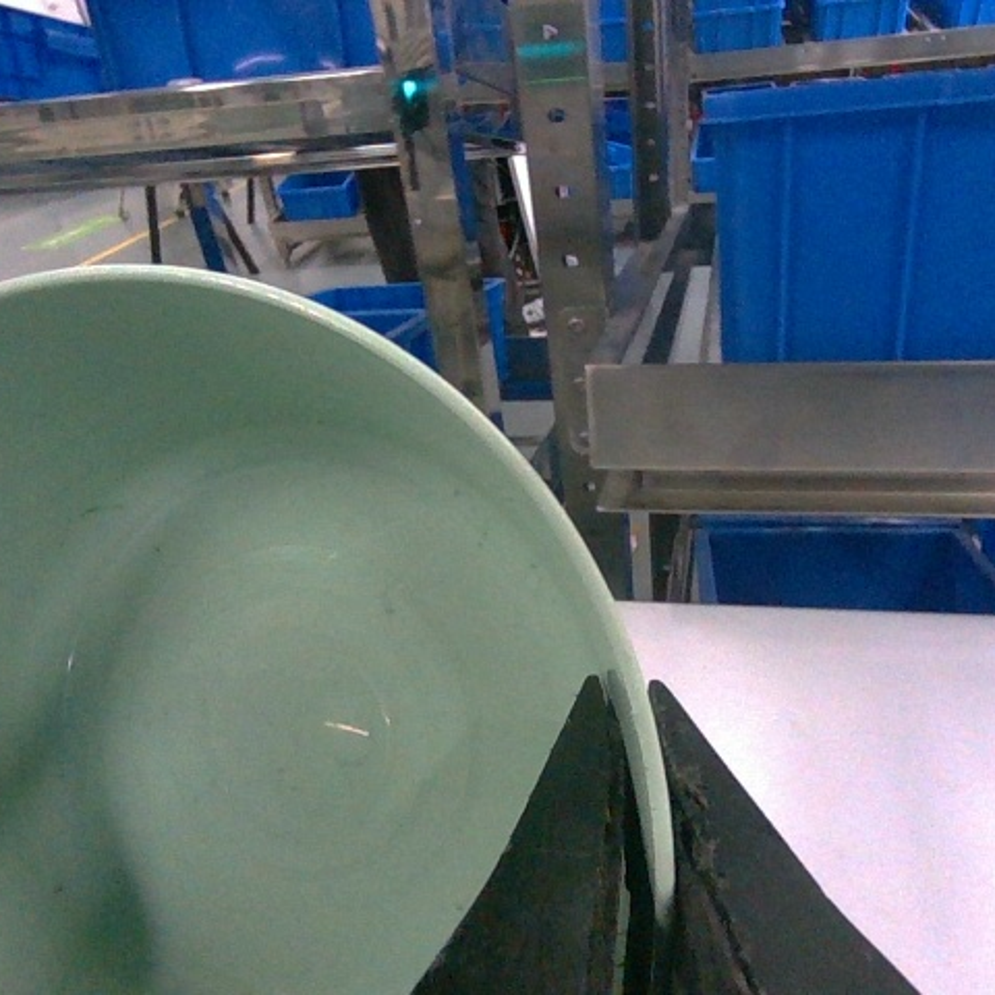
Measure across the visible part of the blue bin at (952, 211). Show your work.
Real size: about 15.4 cm
Edge pixels: (948, 74), (958, 358)
Size in the image = sqrt((958 - 948)^2 + (358 - 74)^2) = 284 px
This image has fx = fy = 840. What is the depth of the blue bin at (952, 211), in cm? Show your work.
Depth = focal length * real size / size in the image = 840 * 15.4 / 284 = 45.5 cm
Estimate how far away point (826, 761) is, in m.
0.493
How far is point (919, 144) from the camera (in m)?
0.443
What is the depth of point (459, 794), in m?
0.121
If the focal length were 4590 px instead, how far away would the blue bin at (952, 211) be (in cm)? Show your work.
Depth = focal length * real size / size in the image = 4590 * 15.4 / 284 = 248.9 cm
